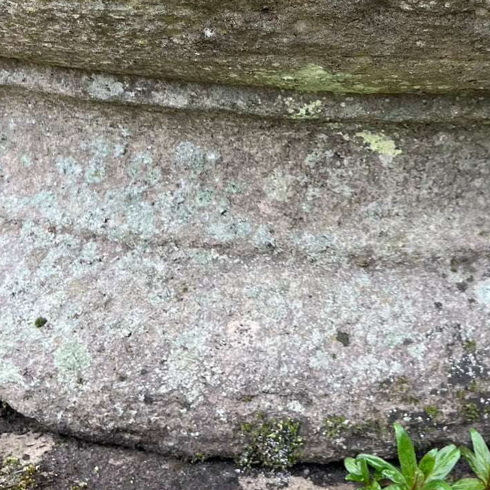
How far into the scene is the green moss clump at (270, 443), counting from the camera? Give it in mm.
Roughly 742 mm

In this image, is the green moss clump at (270, 443) narrower than 20 mm?
No

